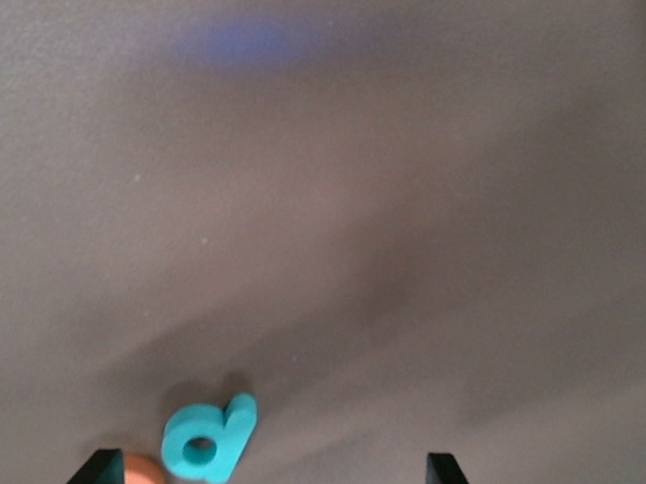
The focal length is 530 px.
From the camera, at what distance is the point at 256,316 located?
155 mm

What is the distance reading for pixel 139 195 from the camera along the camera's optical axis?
14.0cm

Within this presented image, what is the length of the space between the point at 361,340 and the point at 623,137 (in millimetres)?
95

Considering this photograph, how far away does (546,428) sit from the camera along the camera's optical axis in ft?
0.60

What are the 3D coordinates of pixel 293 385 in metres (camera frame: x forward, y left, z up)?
(0.165, 0.010, -0.046)

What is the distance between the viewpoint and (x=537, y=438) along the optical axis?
7.24 inches

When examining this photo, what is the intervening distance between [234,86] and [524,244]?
94 mm

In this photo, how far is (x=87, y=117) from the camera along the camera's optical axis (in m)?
0.13

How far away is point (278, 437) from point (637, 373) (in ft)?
0.41

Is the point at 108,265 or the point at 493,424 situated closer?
the point at 108,265

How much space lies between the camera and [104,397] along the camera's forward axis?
15.9cm

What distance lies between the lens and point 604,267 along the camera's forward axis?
0.16 meters

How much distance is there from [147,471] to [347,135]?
12.3 cm

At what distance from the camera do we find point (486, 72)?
13.9cm

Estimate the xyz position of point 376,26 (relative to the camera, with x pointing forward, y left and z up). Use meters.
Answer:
(0.133, -0.013, 0.053)

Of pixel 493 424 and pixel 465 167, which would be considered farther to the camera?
pixel 493 424

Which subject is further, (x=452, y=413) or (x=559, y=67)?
(x=452, y=413)

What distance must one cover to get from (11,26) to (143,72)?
0.03m

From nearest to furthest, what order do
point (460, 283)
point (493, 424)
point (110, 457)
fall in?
point (110, 457) → point (460, 283) → point (493, 424)

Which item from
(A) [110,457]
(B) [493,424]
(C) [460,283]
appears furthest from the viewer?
(B) [493,424]

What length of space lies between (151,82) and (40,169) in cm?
3.7

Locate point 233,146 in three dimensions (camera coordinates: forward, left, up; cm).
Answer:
(13.8, 2.3, 2.5)

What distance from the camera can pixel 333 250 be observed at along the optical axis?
15.1cm
